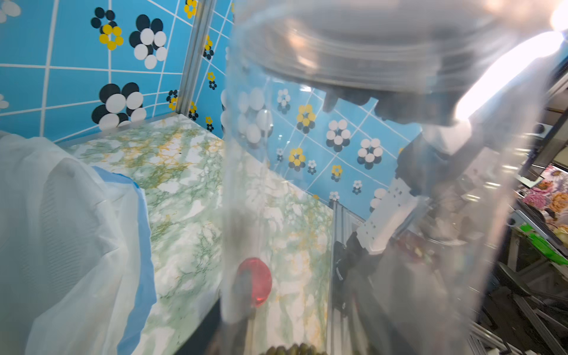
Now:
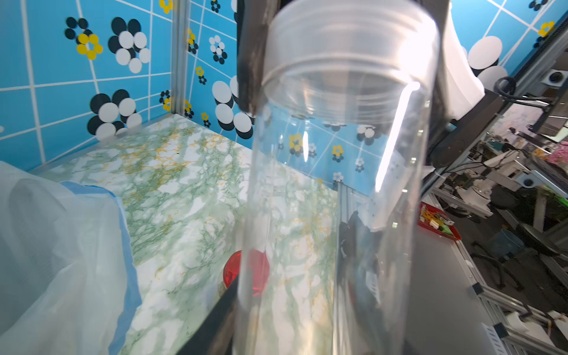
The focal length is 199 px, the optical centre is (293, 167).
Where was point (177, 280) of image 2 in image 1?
[171, 284]
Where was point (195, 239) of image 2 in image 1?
[192, 242]
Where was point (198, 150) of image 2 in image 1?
[200, 153]
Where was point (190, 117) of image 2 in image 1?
[194, 119]
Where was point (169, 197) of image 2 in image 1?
[169, 196]
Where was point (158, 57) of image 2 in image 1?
[173, 57]
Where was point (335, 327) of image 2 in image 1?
moved
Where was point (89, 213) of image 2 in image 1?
[112, 202]
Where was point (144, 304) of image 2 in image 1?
hidden
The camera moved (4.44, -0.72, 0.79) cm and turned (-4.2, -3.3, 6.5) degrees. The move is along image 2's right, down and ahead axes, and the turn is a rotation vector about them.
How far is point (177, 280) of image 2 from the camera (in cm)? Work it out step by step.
In image 1: (171, 284)
Lens distortion: small, but non-square pixels can throw off triangulation
Estimated depth ≈ 38.7 cm
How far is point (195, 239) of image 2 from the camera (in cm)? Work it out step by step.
In image 1: (192, 242)
Lens distortion: small
Corrected for the turn = (192, 242) rotated by (4.2, 3.3, -6.5) degrees = (216, 234)
Shift in x = 216 − 195 = 21 px
Pixels from centre = 216 − 293 = -77 px
Depth = (focal length × move right − pixels from centre × move ahead) ÷ shift = (199 × 4.44 − (-77) × 0.79) ÷ 21 = (883.56 − (-60.83)) ÷ 21 = 944.39 ÷ 21 = 45.0 cm
